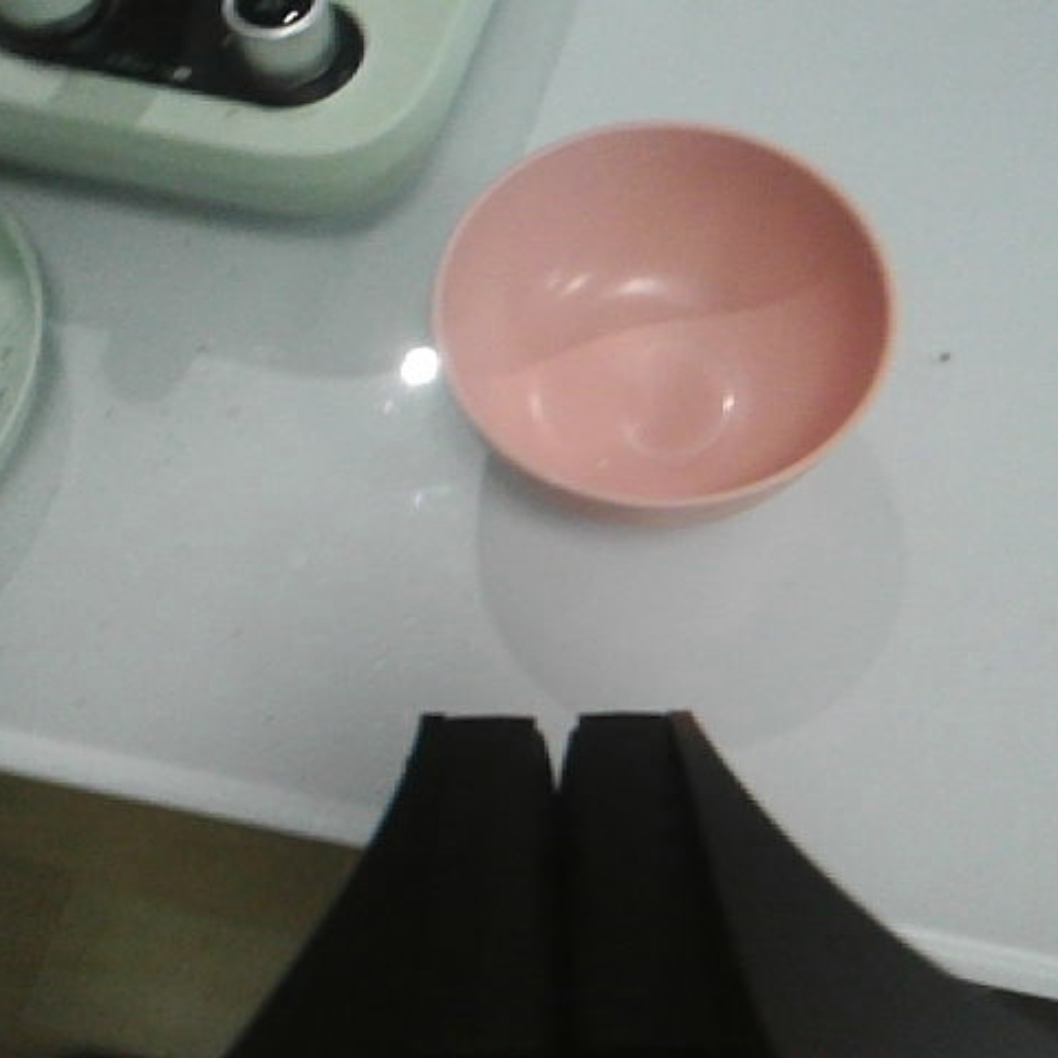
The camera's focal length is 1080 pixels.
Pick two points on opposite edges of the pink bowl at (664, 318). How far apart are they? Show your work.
Actual span ~ 13.3 cm
Edges: (435, 318), (889, 318)
Apparent span = 889 - 435 = 454 px
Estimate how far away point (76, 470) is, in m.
0.364
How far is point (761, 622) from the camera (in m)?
0.336
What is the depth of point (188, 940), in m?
1.022
